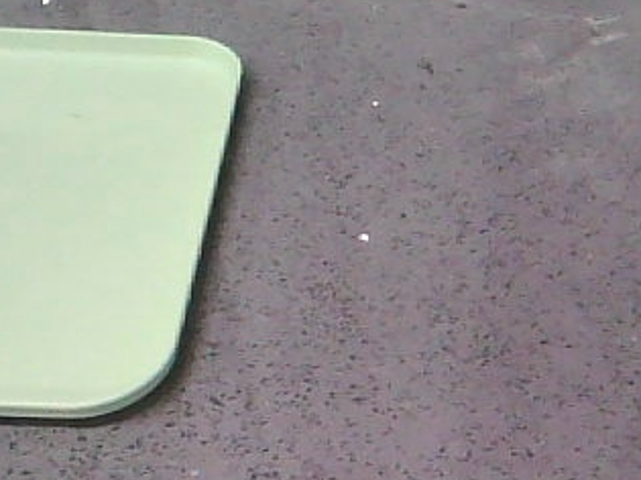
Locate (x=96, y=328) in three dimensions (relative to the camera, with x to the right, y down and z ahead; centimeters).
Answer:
(-9.0, 3.6, 40.8)

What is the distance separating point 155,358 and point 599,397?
6.76 inches

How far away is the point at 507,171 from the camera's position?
49.0cm

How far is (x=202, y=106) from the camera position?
0.531 meters

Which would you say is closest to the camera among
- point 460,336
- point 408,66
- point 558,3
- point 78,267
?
point 460,336

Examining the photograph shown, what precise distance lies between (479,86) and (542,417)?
0.767ft

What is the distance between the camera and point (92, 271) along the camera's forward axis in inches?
17.07

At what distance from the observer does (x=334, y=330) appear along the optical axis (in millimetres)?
408

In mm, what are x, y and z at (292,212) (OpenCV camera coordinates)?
(-13, -13, 468)

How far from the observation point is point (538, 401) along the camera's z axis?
37.7 cm

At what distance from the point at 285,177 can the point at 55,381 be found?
15.7cm

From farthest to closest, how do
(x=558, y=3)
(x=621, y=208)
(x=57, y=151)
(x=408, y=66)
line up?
(x=558, y=3), (x=408, y=66), (x=57, y=151), (x=621, y=208)

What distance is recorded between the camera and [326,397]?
1.248ft

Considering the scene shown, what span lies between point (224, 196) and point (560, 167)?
0.164 metres

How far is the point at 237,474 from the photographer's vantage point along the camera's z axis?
1.161 feet

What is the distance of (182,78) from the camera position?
552mm

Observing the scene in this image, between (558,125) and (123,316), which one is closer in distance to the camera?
(123,316)

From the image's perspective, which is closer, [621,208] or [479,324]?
[479,324]

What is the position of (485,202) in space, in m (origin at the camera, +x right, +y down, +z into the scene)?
(0.078, -0.018, 0.472)

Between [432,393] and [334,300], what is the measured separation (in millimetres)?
65

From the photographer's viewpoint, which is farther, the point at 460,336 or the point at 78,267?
the point at 78,267

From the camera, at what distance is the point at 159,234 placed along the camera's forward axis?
0.452 meters

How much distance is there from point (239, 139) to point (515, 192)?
0.142m
